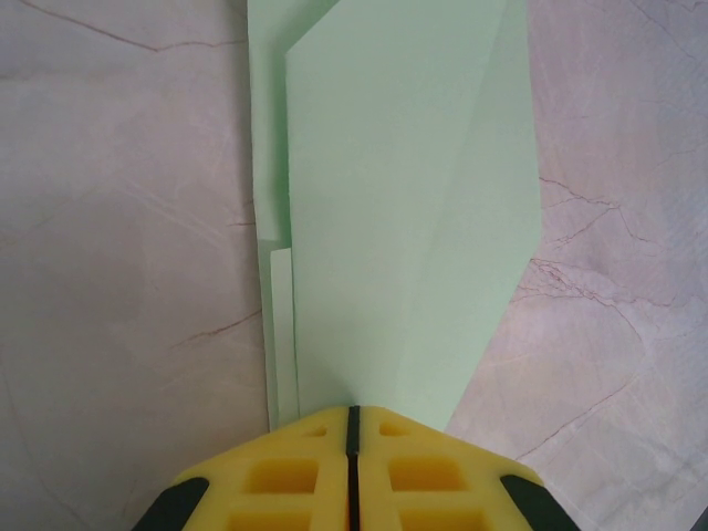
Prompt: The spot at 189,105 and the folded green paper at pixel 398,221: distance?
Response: 5.0 cm

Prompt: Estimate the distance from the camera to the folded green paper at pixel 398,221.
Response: 10.0 cm

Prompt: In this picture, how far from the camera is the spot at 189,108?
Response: 7.6 cm

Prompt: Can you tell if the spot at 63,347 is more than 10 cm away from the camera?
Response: No

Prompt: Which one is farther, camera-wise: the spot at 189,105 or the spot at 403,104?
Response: The spot at 403,104

